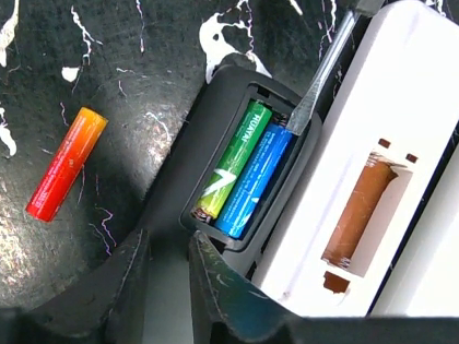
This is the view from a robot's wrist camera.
Were this image turned on its side clockwise, would the black remote be shown above or below the loose red-orange battery at pixel <65, 178>?
Below
If the loose red-orange battery at pixel <65, 178> drifted to the right in the image and the black remote didn't move, would the two get closer horizontally?
Yes
